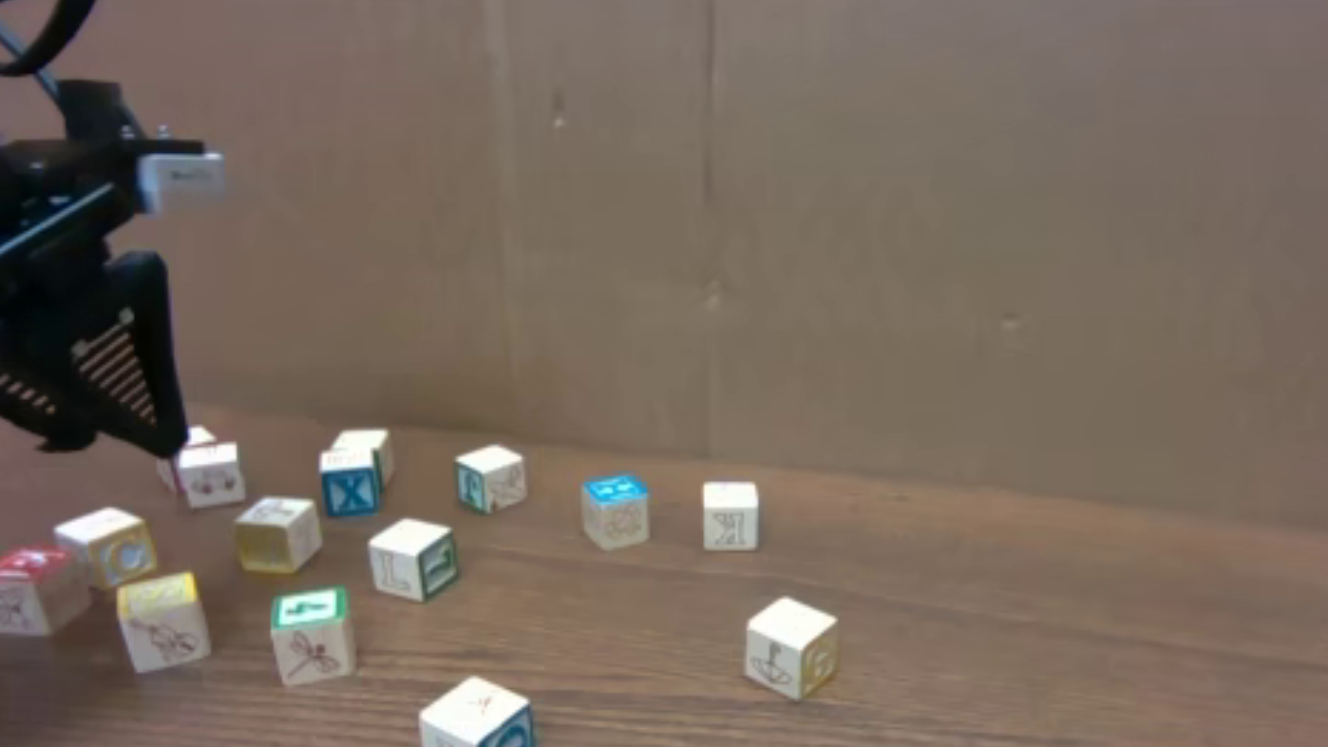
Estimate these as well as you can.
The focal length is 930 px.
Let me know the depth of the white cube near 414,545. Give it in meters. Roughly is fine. 0.47 meters.
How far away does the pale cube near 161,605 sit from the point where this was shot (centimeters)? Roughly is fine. 41 centimeters.
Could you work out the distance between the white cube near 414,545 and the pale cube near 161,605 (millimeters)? 111 millimeters.
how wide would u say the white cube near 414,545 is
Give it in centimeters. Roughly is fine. 4 centimeters.
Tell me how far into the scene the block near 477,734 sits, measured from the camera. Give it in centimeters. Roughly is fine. 34 centimeters.
